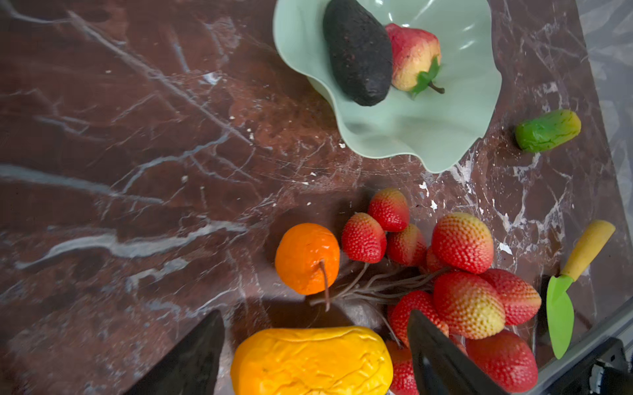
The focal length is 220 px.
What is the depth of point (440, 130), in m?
0.205
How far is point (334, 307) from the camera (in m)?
0.195
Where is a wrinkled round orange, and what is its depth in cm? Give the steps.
Location: (308, 244)
Edges: (275, 256), (339, 261)
Apparent size = √((339 - 275)² + (261 - 256)²) = 64 px
Actual size ≈ 4.7 cm
Distance = focal length × actual size / apparent size = 220 × 4.7 / 64 = 16.2 cm
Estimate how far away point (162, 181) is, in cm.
15.8
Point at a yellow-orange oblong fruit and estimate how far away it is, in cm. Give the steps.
Location: (330, 361)
Edges: (233, 360), (391, 360)
Apparent size = 391 - 233 = 158 px
Actual size ≈ 11.2 cm
Distance = focal length × actual size / apparent size = 220 × 11.2 / 158 = 15.6 cm
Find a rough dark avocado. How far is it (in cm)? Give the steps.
Location: (357, 37)
Edges: (329, 57), (390, 44)
Apparent size = √((390 - 329)² + (57 - 44)²) = 62 px
Actual size ≈ 5.2 cm
Distance = focal length × actual size / apparent size = 220 × 5.2 / 62 = 18.5 cm
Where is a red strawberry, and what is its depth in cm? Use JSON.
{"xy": [519, 295], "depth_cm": 14.6}
